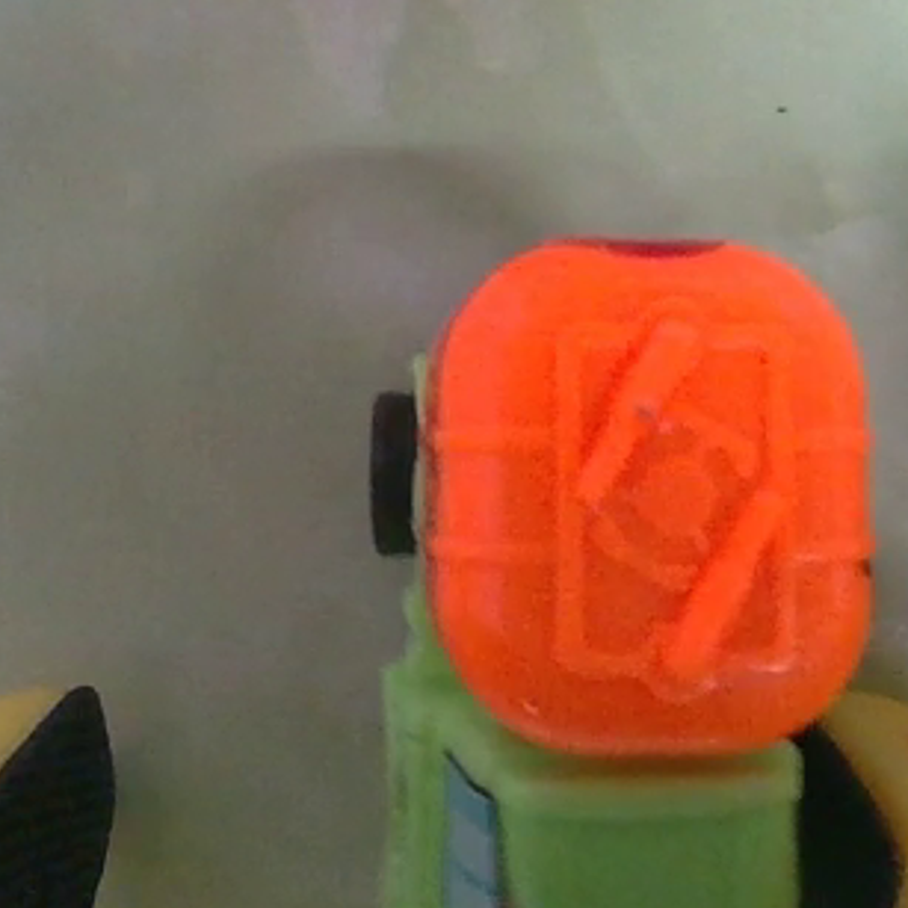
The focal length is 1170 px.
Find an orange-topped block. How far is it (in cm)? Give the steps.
Pixel: (646, 522)
Endpoints: (646, 244), (646, 755)
Span in pixels = 755 − 244 = 511 px
Physical span ≈ 2.8 cm
Distance = focal length × physical span ÷ span in pixels = 1170 × 2.8 ÷ 511 = 6.4 cm
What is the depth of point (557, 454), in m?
0.063
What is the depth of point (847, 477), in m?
0.063
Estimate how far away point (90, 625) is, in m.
0.098
